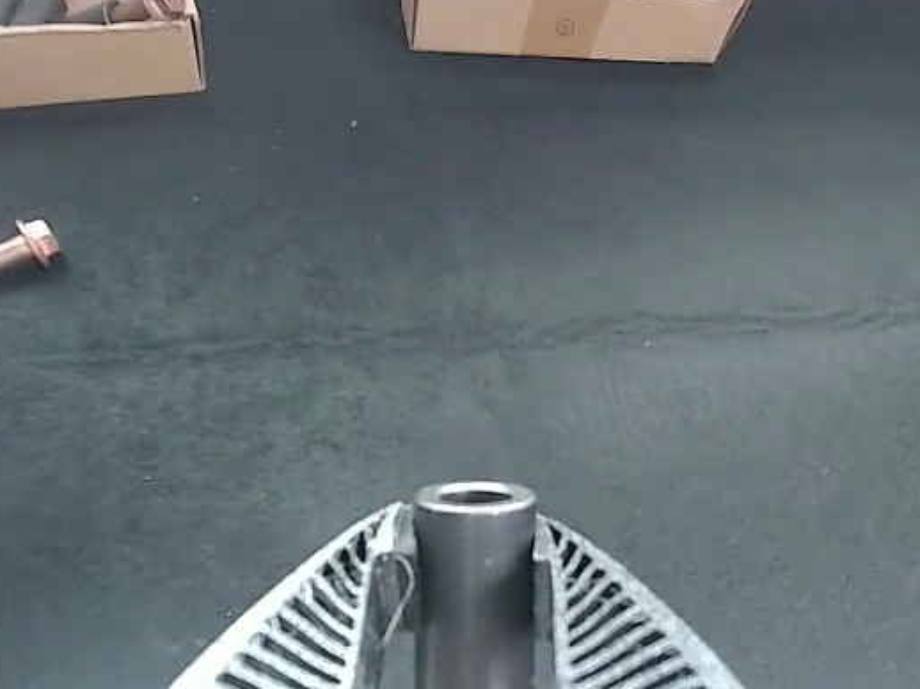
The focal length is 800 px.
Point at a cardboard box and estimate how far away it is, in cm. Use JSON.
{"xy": [624, 27], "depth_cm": 44.9}
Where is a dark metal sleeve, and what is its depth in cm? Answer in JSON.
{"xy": [473, 526], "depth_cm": 12.5}
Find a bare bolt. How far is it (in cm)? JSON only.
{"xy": [34, 242], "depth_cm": 33.7}
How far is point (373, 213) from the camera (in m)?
0.388
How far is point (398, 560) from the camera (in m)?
0.126
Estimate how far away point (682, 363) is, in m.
0.373
